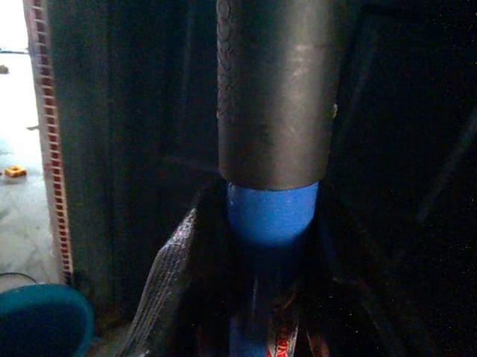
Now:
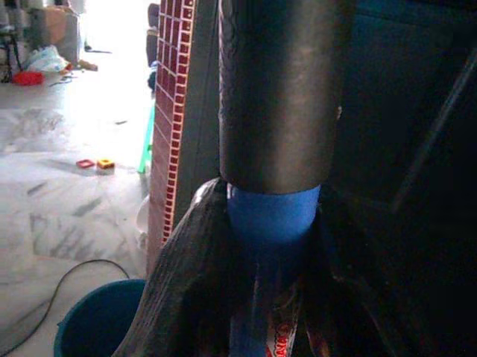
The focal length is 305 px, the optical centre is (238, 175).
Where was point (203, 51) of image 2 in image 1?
[63, 41]
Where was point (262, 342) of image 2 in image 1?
on the gripper
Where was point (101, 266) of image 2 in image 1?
[8, 279]
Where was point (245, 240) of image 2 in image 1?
on the gripper
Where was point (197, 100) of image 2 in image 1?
[68, 91]
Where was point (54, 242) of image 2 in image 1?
out of view
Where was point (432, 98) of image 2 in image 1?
hidden
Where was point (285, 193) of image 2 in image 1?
moved
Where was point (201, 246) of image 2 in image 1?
on the gripper
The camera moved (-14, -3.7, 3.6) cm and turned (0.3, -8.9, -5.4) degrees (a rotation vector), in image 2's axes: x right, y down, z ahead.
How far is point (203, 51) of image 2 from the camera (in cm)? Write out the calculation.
Same point in image 1: (63, 41)
Lens distortion: small
With the camera's turn undone = (63, 41) rotated by (-0.3, 8.9, 5.4) degrees = (133, 39)
Shift in x = 133 - 203 = -70 px
Pixels from centre = 133 - 238 = -105 px
Depth = (focal length * move right - pixels from centre * move ahead) / shift = (305 * (-14) - (-105) * 3.6) / (-70) = (-4270 - (-378)) / (-70) = -3892 / (-70) = 55.6 cm
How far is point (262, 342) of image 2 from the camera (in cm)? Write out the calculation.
Same point in image 1: it moves with the camera, so can't triangulate
Depth by eye: about 8.3 cm
